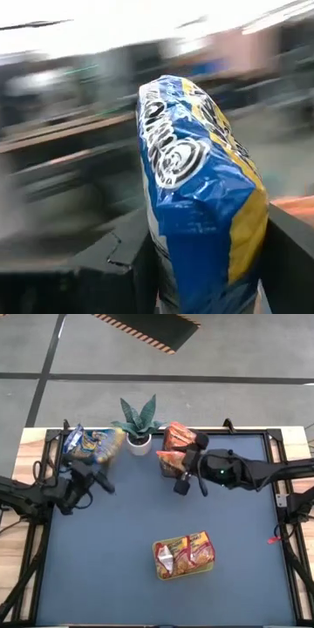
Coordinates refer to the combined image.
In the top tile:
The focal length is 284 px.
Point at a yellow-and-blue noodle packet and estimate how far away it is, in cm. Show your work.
Location: (196, 192)
Edge pixels: (148, 202), (264, 187)
Apparent size = √((264 − 148)² + (202 − 187)²) = 117 px
True size ≈ 3.1 cm
Distance = focal length × true size / apparent size = 284 × 3.1 / 117 = 7.5 cm
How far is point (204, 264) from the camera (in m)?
0.072
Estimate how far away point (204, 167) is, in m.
0.072
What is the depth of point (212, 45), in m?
3.659
